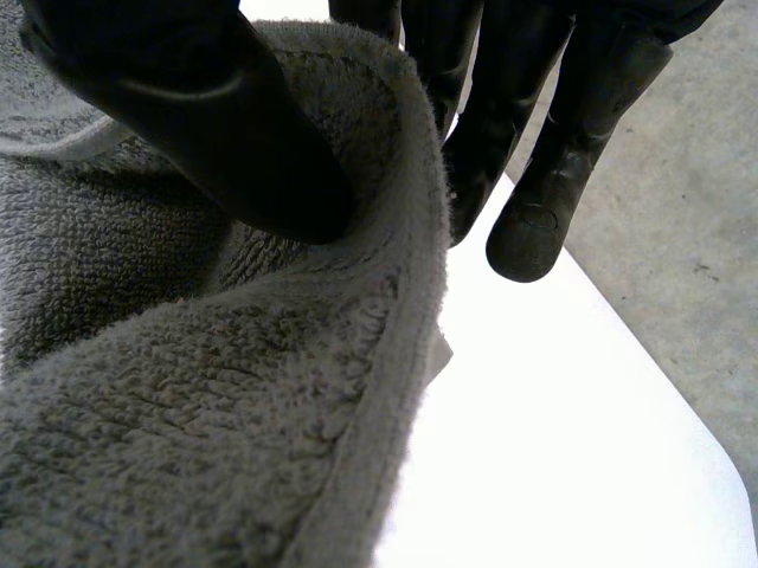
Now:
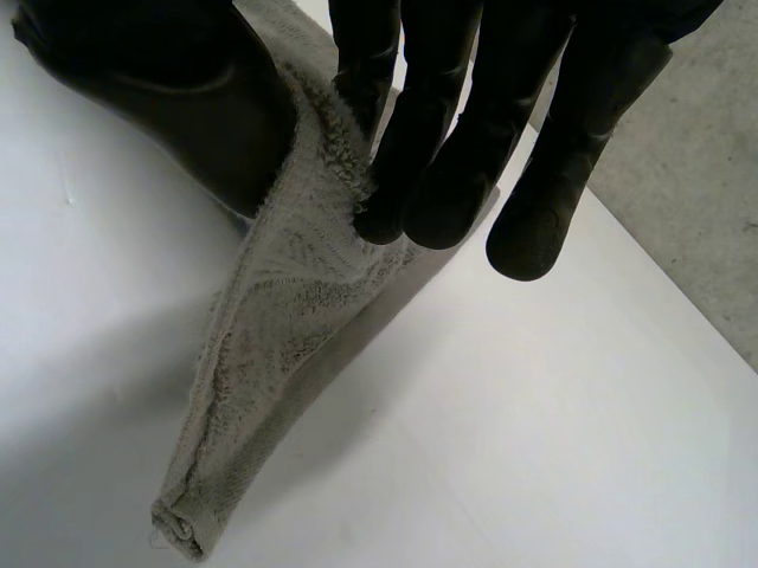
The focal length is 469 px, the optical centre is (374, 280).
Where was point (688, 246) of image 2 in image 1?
[639, 284]
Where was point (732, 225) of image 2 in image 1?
[683, 265]
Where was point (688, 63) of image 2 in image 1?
[646, 92]
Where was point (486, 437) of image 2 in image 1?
[388, 545]
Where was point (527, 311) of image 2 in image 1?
[457, 371]
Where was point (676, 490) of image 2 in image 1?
out of view
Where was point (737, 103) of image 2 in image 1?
[693, 139]
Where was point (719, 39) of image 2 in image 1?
[677, 71]
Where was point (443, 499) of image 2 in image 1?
out of view
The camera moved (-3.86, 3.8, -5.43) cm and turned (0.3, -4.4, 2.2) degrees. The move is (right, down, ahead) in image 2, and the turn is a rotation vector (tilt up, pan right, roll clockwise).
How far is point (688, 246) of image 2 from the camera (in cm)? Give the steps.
Same point in image 1: (639, 284)
Lens distortion: small
Corrected for the turn = (639, 284) rotated by (-0.3, 4.4, -2.2) degrees = (689, 275)
Disparity in y = 275 − 246 = 29 px
Pixels from centre = 275 − 280 = -5 px
Depth = (focal length × move down − pixels from centre × move ahead) ÷ disparity = (469 × 3.8 − (-5) × (-5.43)) ÷ 29 = (1782.2 − 27.15) ÷ 29 = 1755.05 ÷ 29 = 60.5 cm
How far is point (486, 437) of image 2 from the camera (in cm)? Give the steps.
Same point in image 1: (388, 545)
Lens distortion: small
Corrected for the turn = (388, 545) rotated by (-0.3, 4.4, -2.2) degrees = (435, 548)
Disparity in y = 548 − 437 = 111 px
Pixels from centre = 548 − 280 = 268 px
Depth = (focal length × move down − pixels from centre × move ahead) ÷ disparity = (469 × 3.8 − 268 × (-5.43)) ÷ 111 = (1782.2 − (-1455.24)) ÷ 111 = 3237.44 ÷ 111 = 29.2 cm
